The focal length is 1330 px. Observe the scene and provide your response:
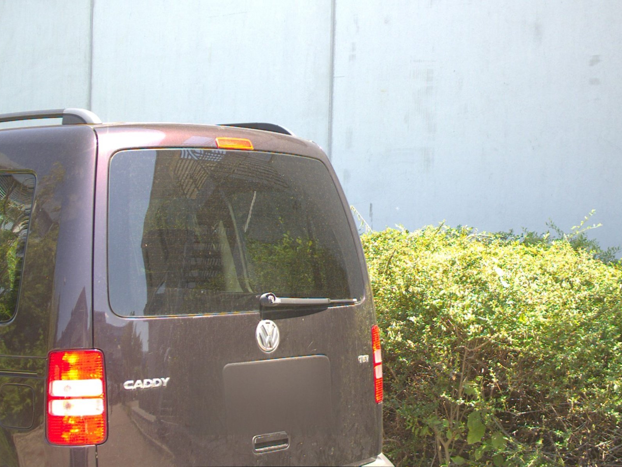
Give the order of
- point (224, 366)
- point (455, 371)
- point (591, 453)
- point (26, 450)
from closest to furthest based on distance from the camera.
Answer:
1. point (26, 450)
2. point (224, 366)
3. point (591, 453)
4. point (455, 371)

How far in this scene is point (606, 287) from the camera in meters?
6.36

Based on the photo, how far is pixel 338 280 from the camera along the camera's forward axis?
198 inches

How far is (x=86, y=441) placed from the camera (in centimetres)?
417

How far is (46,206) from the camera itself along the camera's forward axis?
4411 millimetres

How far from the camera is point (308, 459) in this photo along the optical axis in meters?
4.69

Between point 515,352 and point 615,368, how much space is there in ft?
1.39

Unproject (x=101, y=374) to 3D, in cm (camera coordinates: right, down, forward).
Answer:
(-68, 45, 428)

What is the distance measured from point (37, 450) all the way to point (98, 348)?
370mm

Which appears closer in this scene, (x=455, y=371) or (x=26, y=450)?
(x=26, y=450)

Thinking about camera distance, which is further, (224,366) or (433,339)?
(433,339)

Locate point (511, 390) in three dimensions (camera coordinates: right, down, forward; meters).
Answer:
(0.86, 0.67, 5.73)

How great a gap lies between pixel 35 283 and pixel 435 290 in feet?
7.46

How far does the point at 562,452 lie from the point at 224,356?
6.11ft

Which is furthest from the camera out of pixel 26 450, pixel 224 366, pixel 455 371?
pixel 455 371

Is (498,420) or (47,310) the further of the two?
(498,420)

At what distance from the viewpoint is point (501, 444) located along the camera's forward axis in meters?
5.84

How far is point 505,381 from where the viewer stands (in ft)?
19.2

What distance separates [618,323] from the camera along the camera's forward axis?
220 inches

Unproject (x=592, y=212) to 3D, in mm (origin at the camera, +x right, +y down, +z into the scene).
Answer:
(1761, -128, 8352)

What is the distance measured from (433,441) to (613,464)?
2.61 feet

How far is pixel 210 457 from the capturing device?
447 centimetres

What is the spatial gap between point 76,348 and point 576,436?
2415 millimetres
